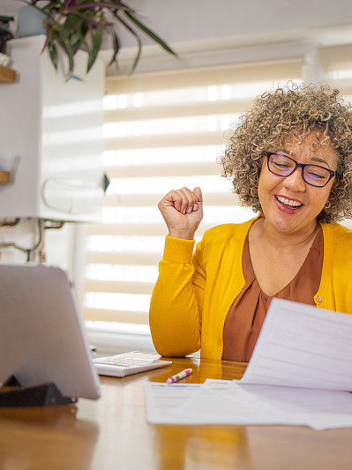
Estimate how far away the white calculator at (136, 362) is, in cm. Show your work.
Edges: (97, 374), (171, 361)
Physical size ≈ 15.5 cm
Size in the image = √((171 − 97)² + (374 − 361)²) = 75 px
Focal length ≈ 610 px
Depth = focal length × physical size ÷ size in the image = 610 × 15.5 ÷ 75 = 126.1 cm
